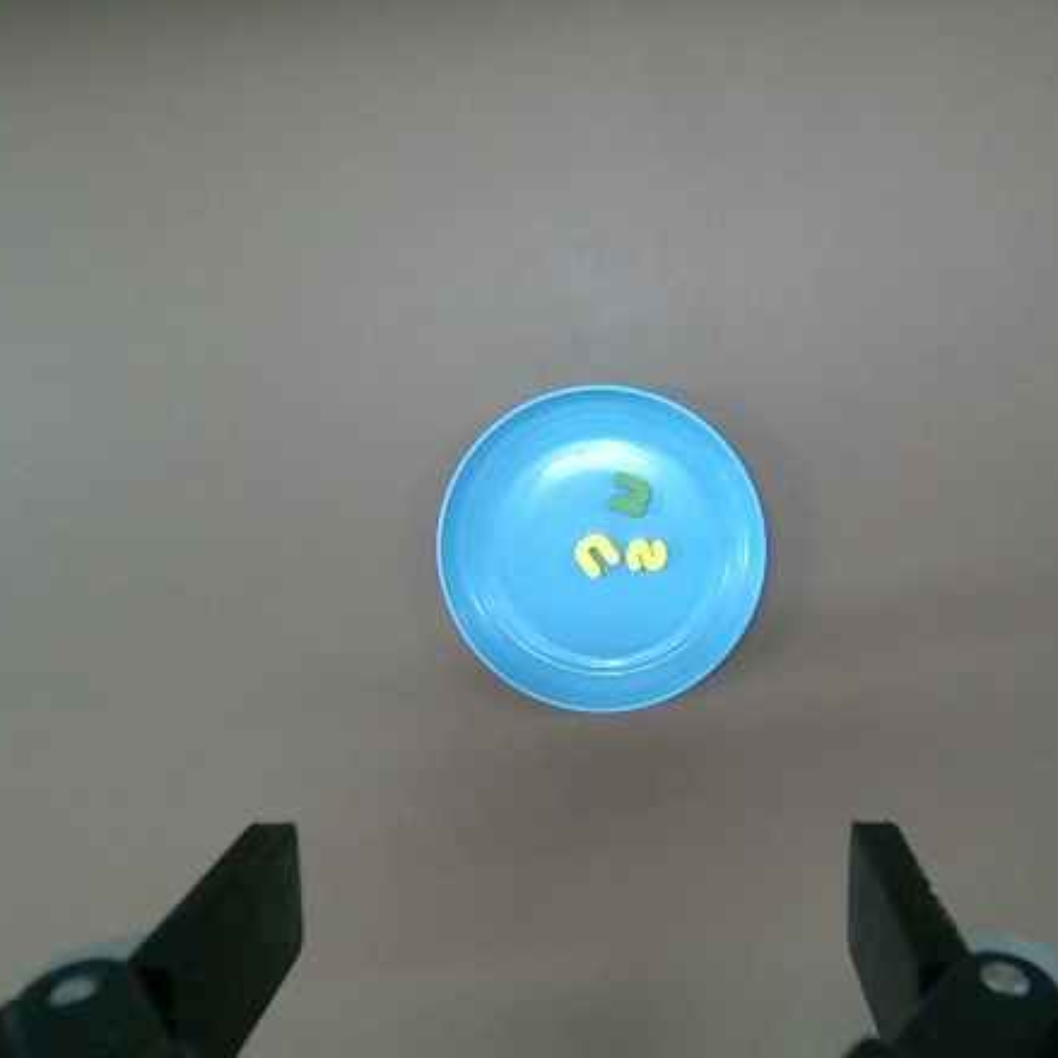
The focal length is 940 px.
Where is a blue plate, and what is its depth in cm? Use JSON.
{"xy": [598, 533], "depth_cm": 58.0}
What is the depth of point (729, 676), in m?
0.589
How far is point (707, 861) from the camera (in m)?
0.597
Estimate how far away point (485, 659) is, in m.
0.566
